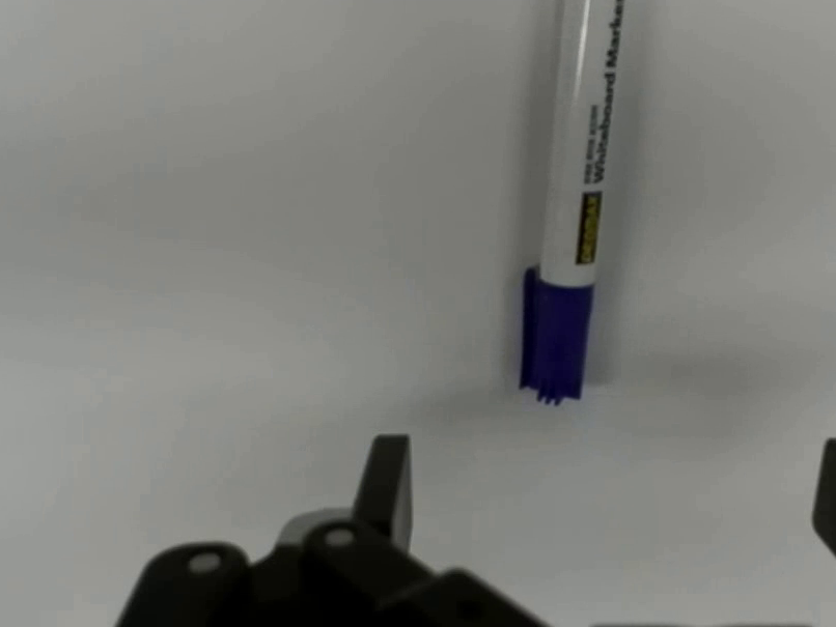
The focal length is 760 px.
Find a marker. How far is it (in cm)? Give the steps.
Position in the image: (561, 278)
Edge pixels: (546, 195), (604, 202)
Apparent size = √((604 − 546)² + (202 − 195)²) = 58 px
Physical size ≈ 1.5 cm
Depth = focal length × physical size ÷ apparent size = 760 × 1.5 ÷ 58 = 19.7 cm
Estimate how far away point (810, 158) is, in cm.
20.7
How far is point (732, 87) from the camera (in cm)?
19.9
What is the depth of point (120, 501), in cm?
25.8
